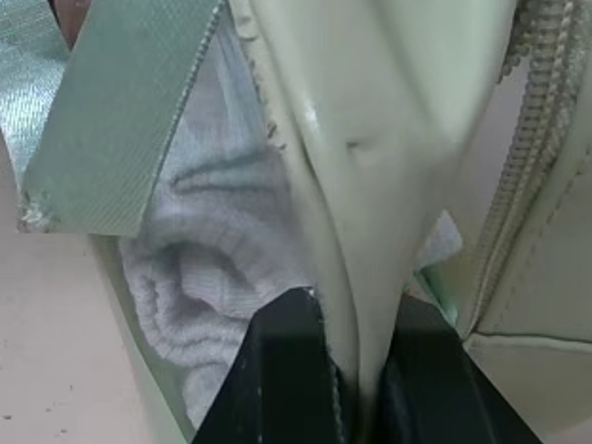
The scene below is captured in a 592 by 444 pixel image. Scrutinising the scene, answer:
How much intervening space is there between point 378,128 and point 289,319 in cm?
2.1

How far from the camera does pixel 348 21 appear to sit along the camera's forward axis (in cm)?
7.3

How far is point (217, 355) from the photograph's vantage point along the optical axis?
0.130 metres

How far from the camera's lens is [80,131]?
10.8 cm

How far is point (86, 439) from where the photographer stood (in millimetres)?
191

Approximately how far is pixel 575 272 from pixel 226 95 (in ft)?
0.170

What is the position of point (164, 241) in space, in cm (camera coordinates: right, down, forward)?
(-2.2, 0.3, 12.3)

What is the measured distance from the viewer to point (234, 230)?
0.365ft

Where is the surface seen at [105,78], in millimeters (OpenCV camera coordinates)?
(-27, -20, 104)

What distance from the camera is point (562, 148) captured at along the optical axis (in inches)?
3.30

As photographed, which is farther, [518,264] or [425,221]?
[518,264]

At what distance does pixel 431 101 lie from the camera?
74mm

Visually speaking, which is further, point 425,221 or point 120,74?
point 120,74

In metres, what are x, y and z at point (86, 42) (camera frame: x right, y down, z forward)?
(-0.029, -0.025, 0.101)

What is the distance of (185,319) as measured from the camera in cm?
13.3

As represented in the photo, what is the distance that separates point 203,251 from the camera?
4.74 inches

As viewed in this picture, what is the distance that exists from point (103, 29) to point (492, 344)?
0.070m

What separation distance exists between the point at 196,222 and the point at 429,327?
4.8cm

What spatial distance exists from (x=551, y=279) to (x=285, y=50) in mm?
51
